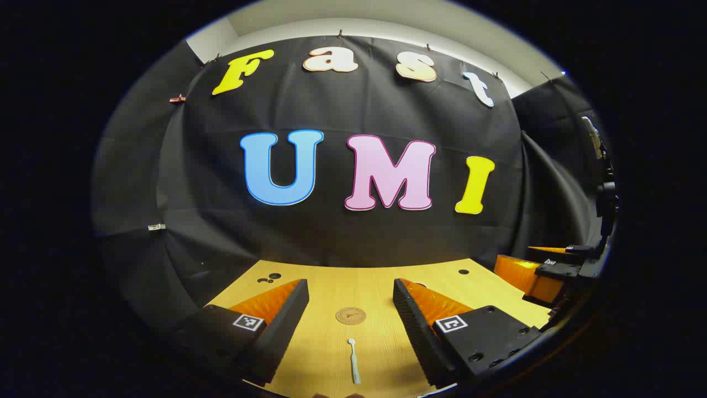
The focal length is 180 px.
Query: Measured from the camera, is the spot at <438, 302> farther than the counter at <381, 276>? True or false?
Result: false
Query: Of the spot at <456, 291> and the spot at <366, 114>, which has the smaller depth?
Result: the spot at <456, 291>
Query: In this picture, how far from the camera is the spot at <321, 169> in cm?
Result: around 63.1 centimeters
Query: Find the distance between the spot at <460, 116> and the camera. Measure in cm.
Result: around 61.2 centimeters
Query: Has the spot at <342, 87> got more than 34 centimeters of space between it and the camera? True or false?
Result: true
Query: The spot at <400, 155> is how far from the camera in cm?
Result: around 64.2 centimeters
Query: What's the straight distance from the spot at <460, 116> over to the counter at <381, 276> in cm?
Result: around 88.3 centimeters
